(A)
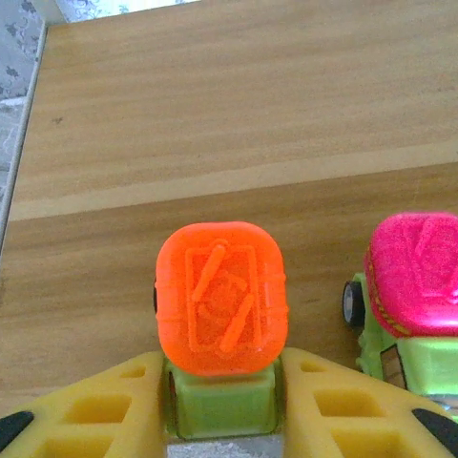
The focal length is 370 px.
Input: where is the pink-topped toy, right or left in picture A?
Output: right
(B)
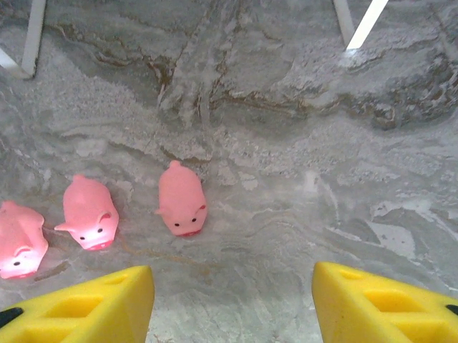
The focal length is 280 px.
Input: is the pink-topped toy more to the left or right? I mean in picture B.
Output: left
